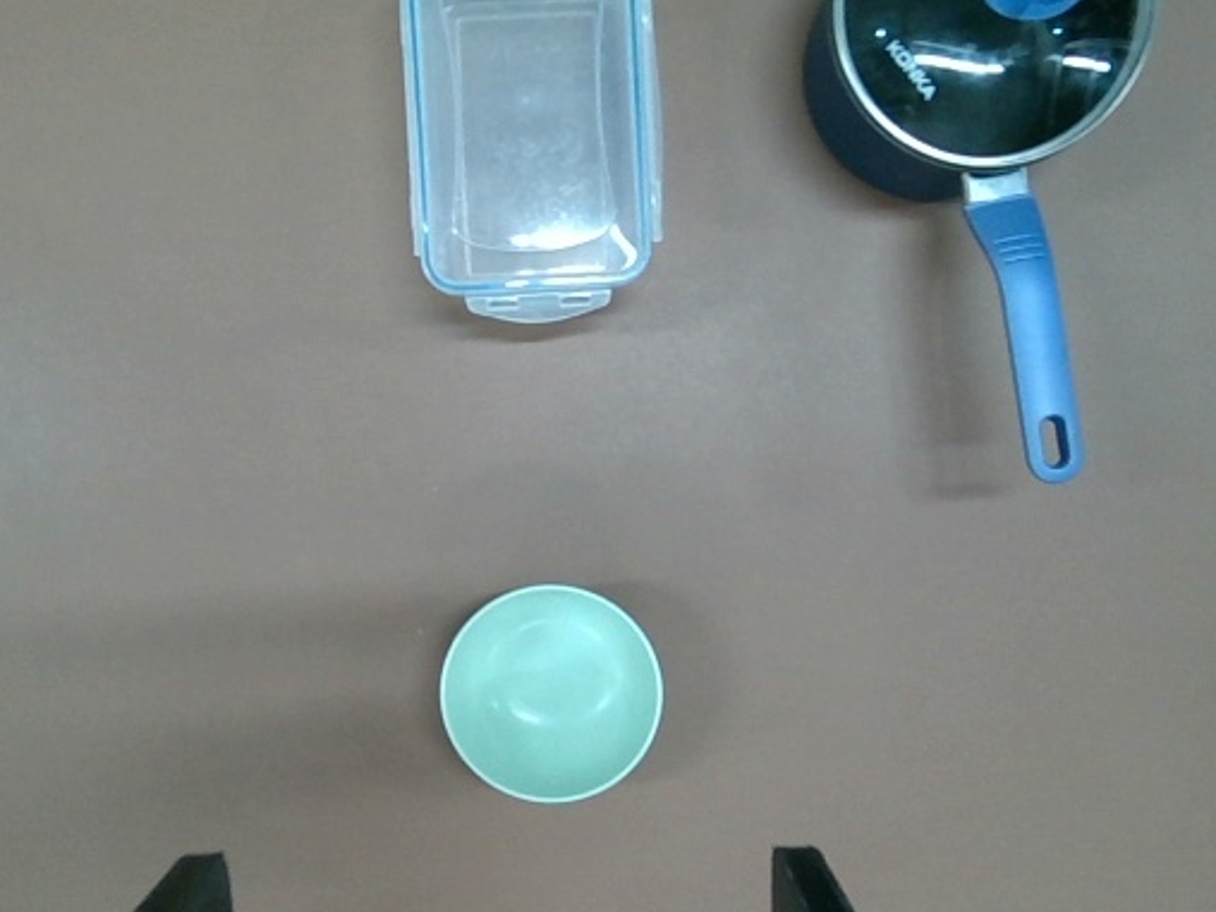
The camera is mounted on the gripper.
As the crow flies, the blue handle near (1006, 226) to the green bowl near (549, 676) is 37.9 cm.
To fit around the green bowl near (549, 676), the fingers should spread 13.7 cm.
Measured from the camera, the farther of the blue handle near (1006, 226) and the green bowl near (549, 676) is the green bowl.
